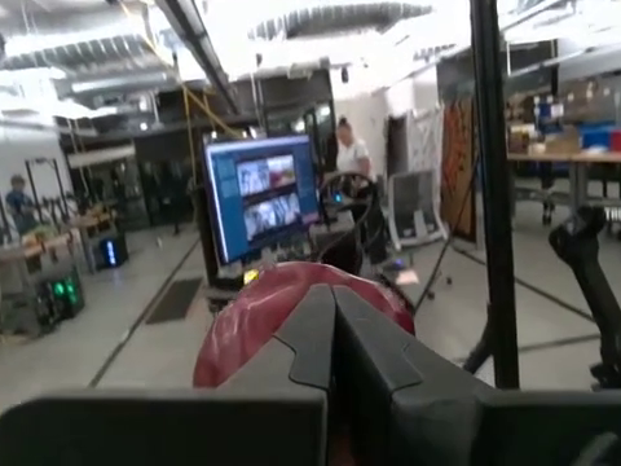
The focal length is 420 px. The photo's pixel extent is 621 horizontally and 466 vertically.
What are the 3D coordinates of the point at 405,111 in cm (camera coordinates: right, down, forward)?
(121.8, -156.2, 547.2)

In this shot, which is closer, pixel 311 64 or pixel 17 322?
pixel 17 322

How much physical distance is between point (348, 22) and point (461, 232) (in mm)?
2751

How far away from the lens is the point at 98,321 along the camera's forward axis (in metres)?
4.106

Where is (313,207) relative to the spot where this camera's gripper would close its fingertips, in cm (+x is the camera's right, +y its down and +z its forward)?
(0.6, -13.4, 178.7)

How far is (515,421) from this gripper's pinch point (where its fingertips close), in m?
0.076

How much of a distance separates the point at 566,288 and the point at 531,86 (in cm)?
281.6

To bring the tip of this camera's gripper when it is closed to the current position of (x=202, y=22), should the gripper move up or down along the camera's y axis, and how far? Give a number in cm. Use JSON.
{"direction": "up", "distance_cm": 148.5}

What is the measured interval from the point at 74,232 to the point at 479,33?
211.57 inches

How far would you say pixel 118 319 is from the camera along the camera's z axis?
4118mm

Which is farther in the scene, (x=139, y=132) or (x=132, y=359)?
(x=139, y=132)

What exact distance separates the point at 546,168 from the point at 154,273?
16.641 feet

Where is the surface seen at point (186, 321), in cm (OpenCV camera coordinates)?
(-114.5, 81.8, 381.2)

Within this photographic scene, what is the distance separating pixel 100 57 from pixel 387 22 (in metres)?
3.080

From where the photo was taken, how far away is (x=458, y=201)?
5.075 meters

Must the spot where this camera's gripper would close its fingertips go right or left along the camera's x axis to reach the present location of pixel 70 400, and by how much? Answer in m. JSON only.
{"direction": "left", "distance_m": 0.025}

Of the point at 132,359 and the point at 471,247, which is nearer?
the point at 132,359

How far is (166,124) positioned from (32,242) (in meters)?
2.126

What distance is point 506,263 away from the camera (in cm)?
75.6

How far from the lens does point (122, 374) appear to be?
2.965 meters

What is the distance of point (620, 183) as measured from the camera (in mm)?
3953

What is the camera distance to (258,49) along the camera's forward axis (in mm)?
4618

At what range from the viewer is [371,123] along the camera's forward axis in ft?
17.585

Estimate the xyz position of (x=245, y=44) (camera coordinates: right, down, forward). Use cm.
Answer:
(-71.0, -202.6, 448.4)

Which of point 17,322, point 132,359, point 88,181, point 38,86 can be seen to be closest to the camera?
point 132,359

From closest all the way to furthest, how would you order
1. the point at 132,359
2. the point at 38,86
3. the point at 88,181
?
1. the point at 132,359
2. the point at 38,86
3. the point at 88,181

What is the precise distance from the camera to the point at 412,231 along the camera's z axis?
12.196 ft
